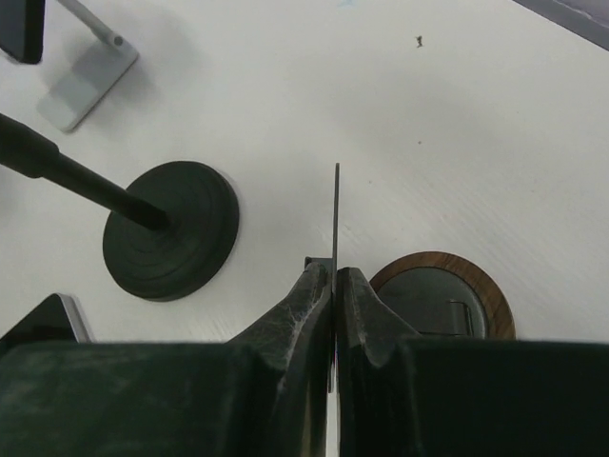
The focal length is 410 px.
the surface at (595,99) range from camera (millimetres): 251
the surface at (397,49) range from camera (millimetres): 321
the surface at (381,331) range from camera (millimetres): 86
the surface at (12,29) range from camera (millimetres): 337
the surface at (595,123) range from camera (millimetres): 246
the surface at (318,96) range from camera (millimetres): 331
